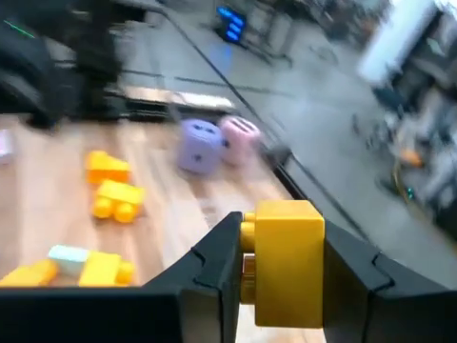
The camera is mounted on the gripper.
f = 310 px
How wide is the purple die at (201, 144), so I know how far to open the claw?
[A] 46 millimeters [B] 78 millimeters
[B] 78 millimeters

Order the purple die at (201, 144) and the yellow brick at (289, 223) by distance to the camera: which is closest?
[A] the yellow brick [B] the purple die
[A] the yellow brick

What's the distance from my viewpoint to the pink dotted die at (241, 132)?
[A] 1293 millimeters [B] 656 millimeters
[B] 656 millimeters

